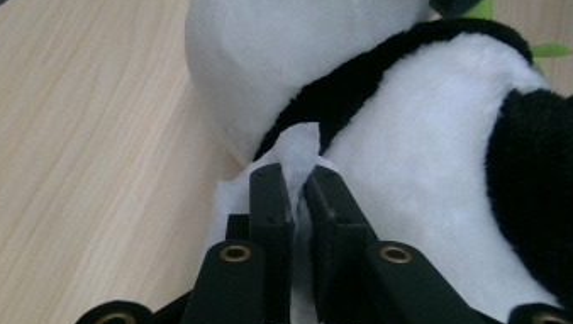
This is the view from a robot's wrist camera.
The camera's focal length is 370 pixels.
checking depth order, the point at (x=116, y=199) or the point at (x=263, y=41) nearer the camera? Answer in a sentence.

The point at (x=263, y=41) is nearer the lens.

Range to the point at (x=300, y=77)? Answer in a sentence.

It's 0.135 m away.

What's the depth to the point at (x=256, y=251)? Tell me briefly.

Approximately 0.070 m.

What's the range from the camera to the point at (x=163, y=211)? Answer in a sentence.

Its depth is about 0.233 m.

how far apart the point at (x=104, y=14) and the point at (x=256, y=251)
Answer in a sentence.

It's about 0.307 m.

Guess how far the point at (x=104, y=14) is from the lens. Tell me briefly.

Approximately 0.299 m.

